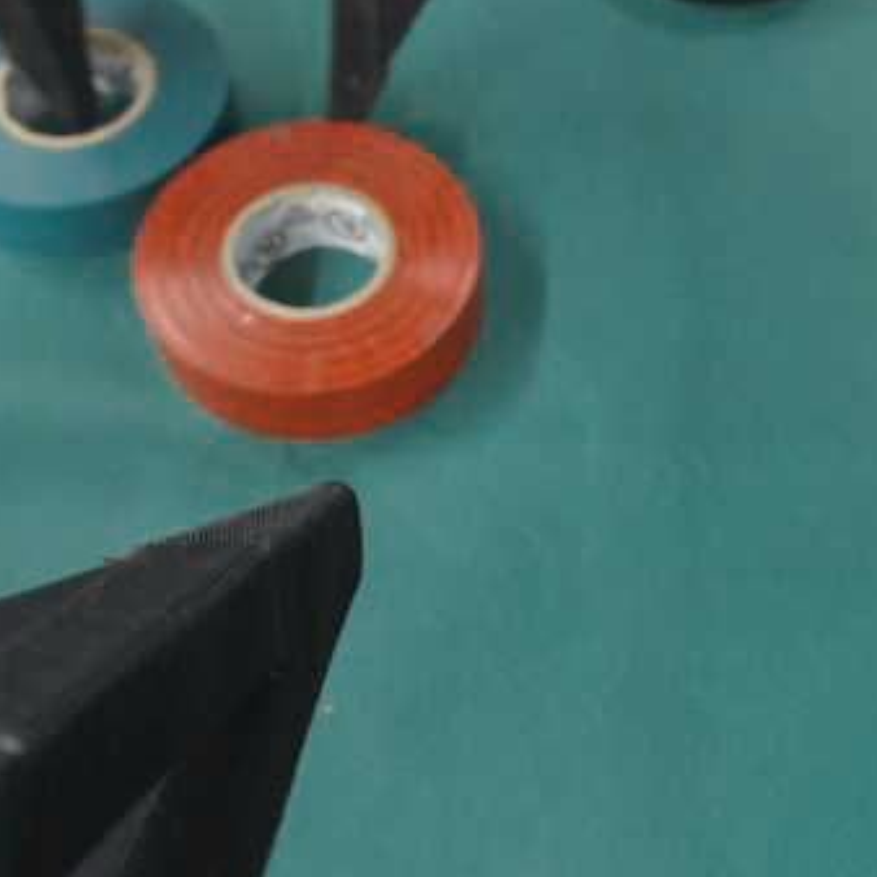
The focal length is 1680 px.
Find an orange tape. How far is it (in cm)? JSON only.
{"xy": [284, 372], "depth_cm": 34.1}
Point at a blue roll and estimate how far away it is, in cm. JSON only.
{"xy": [53, 195], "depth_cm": 36.3}
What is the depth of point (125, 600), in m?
0.116
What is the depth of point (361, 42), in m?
0.343
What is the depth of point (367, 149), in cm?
37.2
